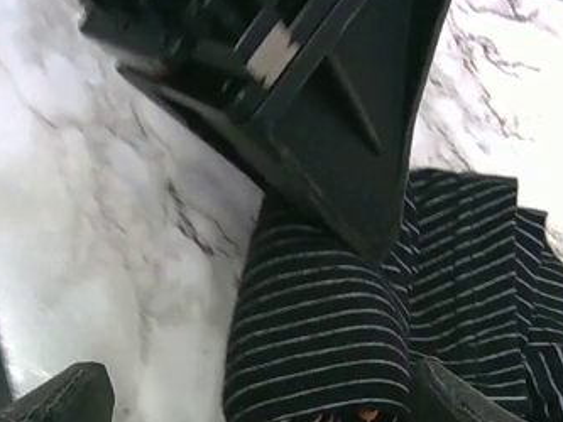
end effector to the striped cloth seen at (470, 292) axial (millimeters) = 48
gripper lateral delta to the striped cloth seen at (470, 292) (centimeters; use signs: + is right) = +6.2
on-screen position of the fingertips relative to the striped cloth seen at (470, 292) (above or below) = below
